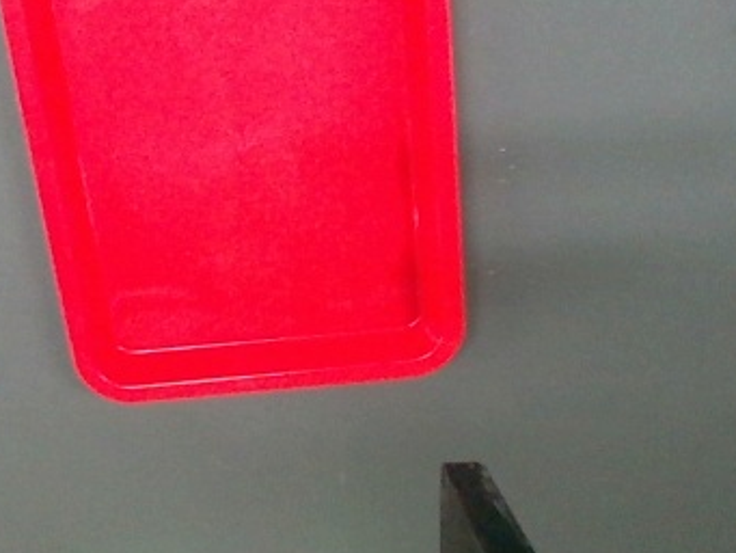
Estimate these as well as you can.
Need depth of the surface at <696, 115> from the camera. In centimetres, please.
56.5 cm
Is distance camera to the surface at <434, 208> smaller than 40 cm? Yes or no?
No
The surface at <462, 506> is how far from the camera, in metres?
0.139 m
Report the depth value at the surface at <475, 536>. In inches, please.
5.2 in
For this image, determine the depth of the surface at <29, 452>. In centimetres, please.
61.0 cm
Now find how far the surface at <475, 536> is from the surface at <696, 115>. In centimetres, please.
49.6 cm
